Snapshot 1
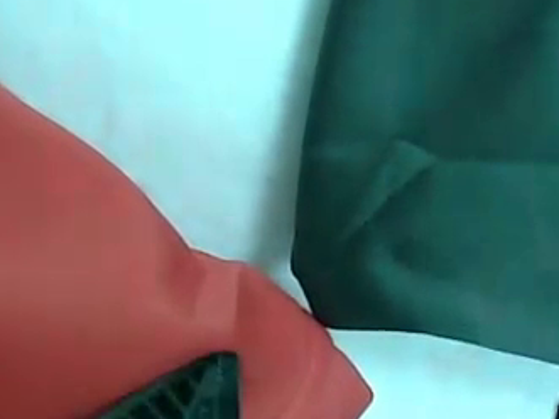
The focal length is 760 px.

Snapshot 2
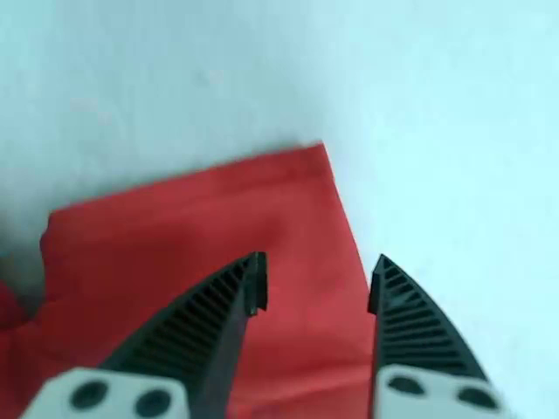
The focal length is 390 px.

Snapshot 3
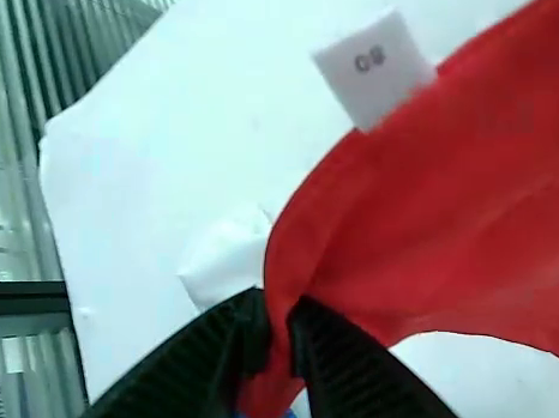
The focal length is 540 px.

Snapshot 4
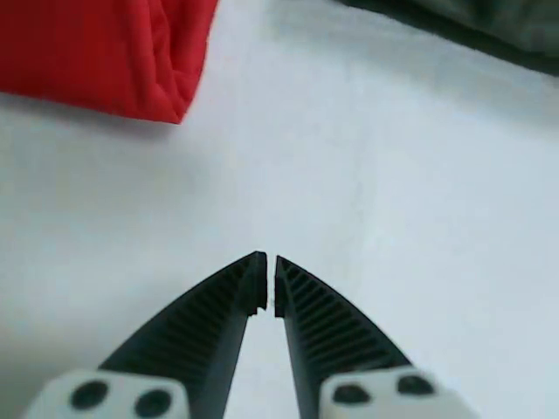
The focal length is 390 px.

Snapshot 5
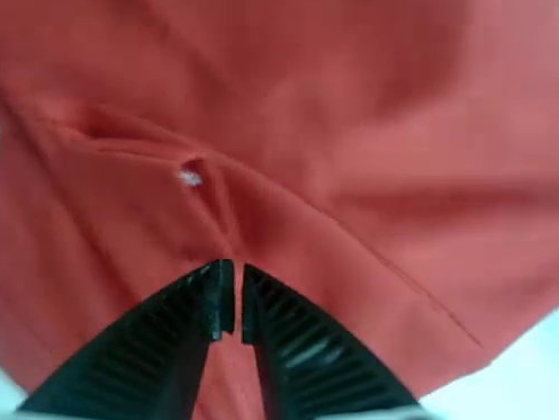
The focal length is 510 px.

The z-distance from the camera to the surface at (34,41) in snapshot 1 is 16.6 centimeters.
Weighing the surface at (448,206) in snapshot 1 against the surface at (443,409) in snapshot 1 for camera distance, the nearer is the surface at (448,206) in snapshot 1.
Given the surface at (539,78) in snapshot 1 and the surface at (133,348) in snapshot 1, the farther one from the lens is the surface at (539,78) in snapshot 1.
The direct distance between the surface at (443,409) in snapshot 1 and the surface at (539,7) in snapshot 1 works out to 9.0 centimeters.
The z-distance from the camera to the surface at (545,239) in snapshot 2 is 17.1 centimeters.
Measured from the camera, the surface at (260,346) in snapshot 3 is 12.3 centimeters away.
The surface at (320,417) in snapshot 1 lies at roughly 14.7 centimeters from the camera.
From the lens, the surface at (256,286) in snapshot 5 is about 11.8 centimeters away.
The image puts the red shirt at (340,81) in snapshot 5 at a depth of 14.0 centimeters.
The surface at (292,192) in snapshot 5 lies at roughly 14.4 centimeters from the camera.
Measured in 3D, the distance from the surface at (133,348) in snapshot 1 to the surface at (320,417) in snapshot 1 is 4.3 centimeters.
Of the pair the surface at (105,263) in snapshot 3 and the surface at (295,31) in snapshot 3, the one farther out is the surface at (105,263) in snapshot 3.
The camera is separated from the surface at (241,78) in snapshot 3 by 46.3 centimeters.
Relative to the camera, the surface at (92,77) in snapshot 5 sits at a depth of 13.4 centimeters.
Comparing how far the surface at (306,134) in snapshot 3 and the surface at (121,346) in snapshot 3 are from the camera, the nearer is the surface at (306,134) in snapshot 3.
